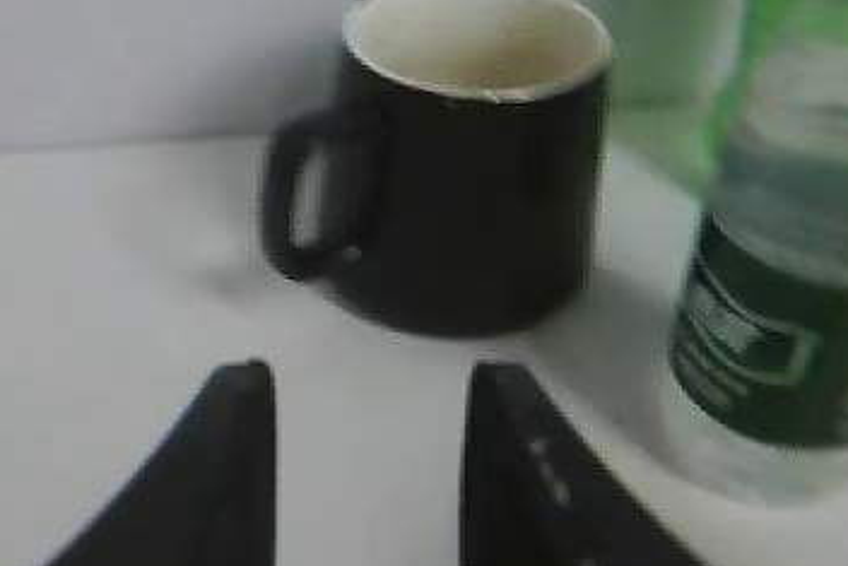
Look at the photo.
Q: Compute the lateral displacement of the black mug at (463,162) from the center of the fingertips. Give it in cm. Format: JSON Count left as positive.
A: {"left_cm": -3.0}
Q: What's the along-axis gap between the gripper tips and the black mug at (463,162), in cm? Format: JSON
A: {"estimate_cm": 20.6}
